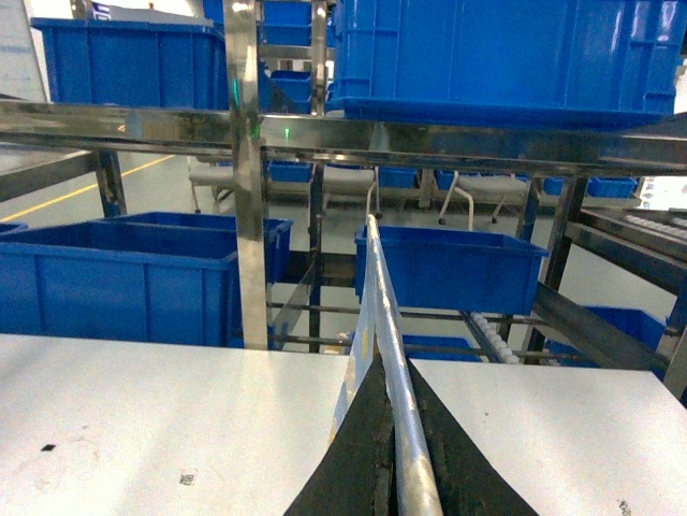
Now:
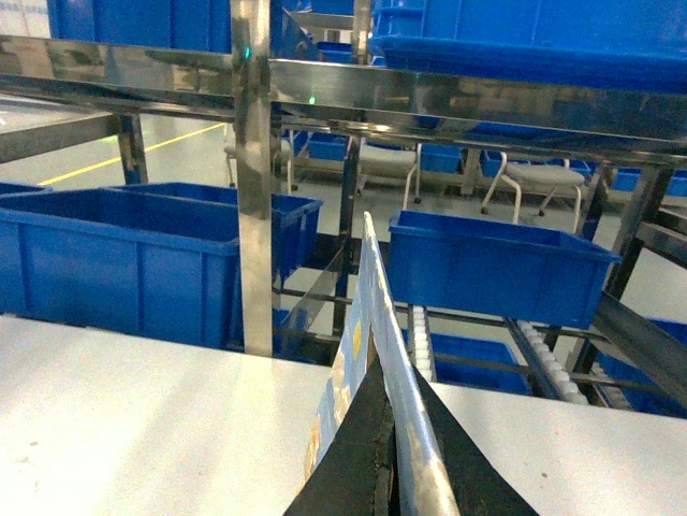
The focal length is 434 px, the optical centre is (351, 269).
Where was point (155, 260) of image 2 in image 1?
[159, 278]
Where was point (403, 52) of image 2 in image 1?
[357, 106]
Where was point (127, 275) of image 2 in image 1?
[135, 292]
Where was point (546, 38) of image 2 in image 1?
[458, 95]
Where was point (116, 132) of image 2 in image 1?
[95, 169]
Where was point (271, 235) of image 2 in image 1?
[263, 249]
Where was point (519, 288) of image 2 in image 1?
[469, 285]
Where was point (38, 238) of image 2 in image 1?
[52, 266]
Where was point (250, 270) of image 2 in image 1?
[247, 278]
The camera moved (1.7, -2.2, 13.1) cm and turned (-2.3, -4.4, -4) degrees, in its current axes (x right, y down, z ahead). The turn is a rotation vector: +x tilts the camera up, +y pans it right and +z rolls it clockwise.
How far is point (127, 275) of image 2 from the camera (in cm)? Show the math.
Same point in image 1: (135, 292)
Lens distortion: small
Without the rotation = (135, 292) rotated by (2.3, 4.4, 4) degrees = (175, 261)
Parallax in x = 175 - 127 = 48 px
Pixels from centre = 175 - 351 = -176 px
Depth = (focal length * move right - pixels from centre * move ahead) / parallax = (434 * 1.7 - (-176) * 13.1) / 48 = (737.8 - (-2305.6)) / 48 = 3043.4 / 48 = 63.4 cm
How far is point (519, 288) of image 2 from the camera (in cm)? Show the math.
Same point in image 1: (469, 285)
Lens distortion: small
Without the rotation = (469, 285) rotated by (2.3, 4.4, 4) degrees = (505, 277)
Parallax in x = 505 - 519 = -14 px
Pixels from centre = 505 - 351 = 154 px
Depth = (focal length * move right - pixels from centre * move ahead) / parallax = (434 * 1.7 - 154 * 13.1) / (-14) = (737.8 - 2017.4) / (-14) = -1279.6 / (-14) = 91.4 cm
